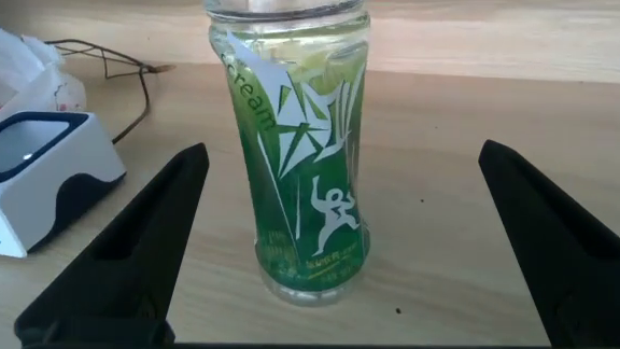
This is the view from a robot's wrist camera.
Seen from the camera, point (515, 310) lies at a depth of 199 millimeters.
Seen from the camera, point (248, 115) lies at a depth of 144 millimeters.
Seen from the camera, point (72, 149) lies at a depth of 294 millimeters.
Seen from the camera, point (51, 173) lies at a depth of 279 millimeters.
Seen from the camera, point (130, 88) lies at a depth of 576 millimeters.
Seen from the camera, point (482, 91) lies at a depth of 433 millimeters.
